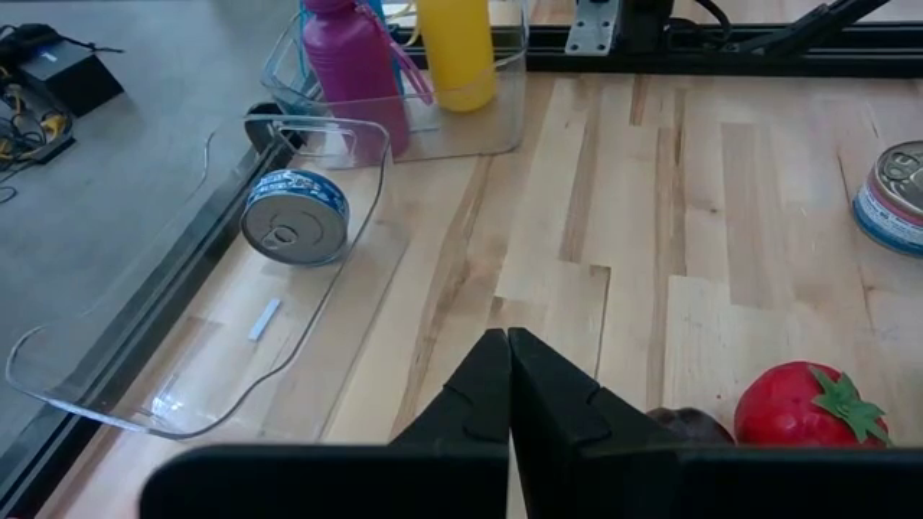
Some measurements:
The horizontal direction the yellow bottle at (450,38) must move in the image to reach the tin can at (296,211) is left.
Vertical direction in the photo, the yellow bottle at (450,38) to the tin can at (296,211): down.
